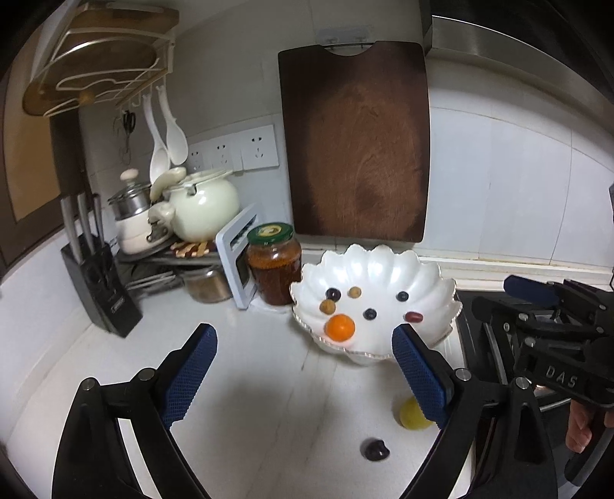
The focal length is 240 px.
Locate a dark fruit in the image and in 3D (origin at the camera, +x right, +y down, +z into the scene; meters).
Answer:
(375, 450), at (0.078, 0.208, 0.189)

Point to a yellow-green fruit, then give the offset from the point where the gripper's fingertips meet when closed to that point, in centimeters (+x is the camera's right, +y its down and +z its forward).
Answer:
[413,417], offset (12.4, 14.3, 7.5)

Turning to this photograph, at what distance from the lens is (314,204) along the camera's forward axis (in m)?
0.456

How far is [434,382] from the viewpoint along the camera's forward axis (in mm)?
66

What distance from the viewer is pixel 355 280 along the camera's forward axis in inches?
18.47

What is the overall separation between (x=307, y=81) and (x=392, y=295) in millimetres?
430

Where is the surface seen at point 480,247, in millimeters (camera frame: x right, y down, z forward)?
(389, -31, 418)

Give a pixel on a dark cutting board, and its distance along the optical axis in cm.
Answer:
(355, 142), 37.1 cm

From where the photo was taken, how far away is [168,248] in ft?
1.474

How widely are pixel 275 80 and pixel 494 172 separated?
46.9cm

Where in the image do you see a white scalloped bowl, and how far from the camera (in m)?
[388,265], 0.469 m

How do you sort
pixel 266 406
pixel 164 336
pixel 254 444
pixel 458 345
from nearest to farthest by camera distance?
1. pixel 254 444
2. pixel 266 406
3. pixel 458 345
4. pixel 164 336

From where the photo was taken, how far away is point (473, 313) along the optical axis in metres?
0.136

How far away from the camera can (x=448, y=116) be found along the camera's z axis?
31.1cm

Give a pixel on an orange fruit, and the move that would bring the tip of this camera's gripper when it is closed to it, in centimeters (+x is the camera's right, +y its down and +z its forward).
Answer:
(340, 327), offset (5.4, 6.4, 20.7)

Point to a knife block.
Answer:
(101,286)

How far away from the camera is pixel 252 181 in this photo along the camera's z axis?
19.64 inches

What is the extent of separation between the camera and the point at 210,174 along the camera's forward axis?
39.9 cm

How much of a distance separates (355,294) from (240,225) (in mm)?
249

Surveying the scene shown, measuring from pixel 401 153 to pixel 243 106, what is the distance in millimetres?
333

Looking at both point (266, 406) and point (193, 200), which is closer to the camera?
point (266, 406)

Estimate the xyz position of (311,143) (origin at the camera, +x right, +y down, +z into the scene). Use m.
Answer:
(0.012, -0.214, 0.395)

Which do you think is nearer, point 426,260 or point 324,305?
point 324,305
